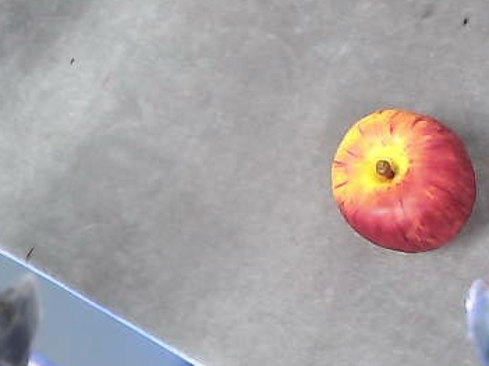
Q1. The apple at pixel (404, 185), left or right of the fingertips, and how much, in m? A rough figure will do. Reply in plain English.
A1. Seen from the wrist camera, the apple at pixel (404, 185) is offset from the fingertips by 0.07m to the right.

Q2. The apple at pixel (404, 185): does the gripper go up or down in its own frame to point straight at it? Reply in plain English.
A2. In the tool frame, the vertical direction toward the apple at pixel (404, 185) is down.

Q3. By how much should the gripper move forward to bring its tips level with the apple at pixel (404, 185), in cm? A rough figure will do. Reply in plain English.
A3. The remaining forward travel before the fingers are even with the apple at pixel (404, 185) is 16cm.

